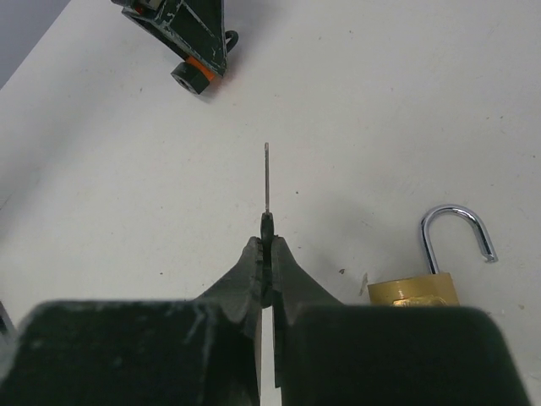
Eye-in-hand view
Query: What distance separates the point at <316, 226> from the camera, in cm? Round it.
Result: 24 cm
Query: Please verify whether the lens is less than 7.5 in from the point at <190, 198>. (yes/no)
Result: No
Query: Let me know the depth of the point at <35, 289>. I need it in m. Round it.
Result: 0.33 m
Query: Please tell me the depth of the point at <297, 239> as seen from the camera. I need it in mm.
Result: 242 mm
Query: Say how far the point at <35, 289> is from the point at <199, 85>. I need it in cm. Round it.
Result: 26 cm
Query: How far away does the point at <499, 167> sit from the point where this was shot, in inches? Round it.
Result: 8 in
